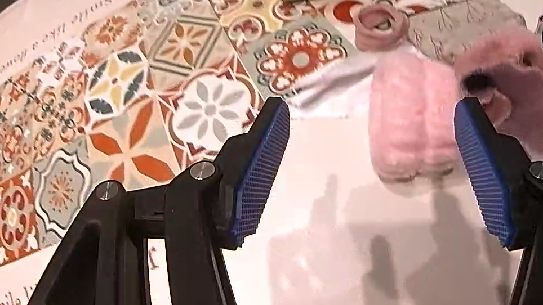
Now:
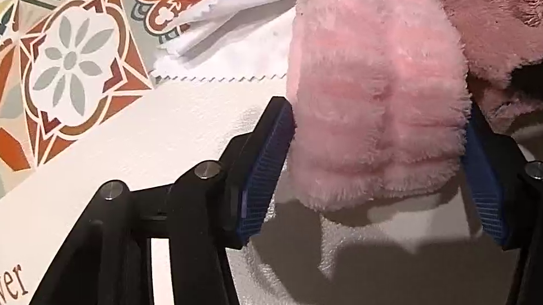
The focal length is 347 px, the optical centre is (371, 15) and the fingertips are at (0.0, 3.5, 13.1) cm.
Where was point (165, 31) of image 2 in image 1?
[285, 92]
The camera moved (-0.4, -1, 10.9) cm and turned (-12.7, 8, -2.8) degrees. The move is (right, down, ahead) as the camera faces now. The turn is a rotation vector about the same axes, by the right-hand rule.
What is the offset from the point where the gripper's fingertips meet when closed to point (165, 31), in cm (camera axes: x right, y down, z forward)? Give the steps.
Match in image 1: (285, 92)
Lens distortion: too large to triangulate
Depth ≈ 15.2 cm
Right of the camera ≈ -10.4 cm
Down from the camera ≈ 0.8 cm
Offset = (right, down, depth) − fingertips = (-10.4, 0.8, 15.2) − (0.0, 3.5, 13.1) = (-10.4, -2.7, 2.1) cm
Between the fingers? no
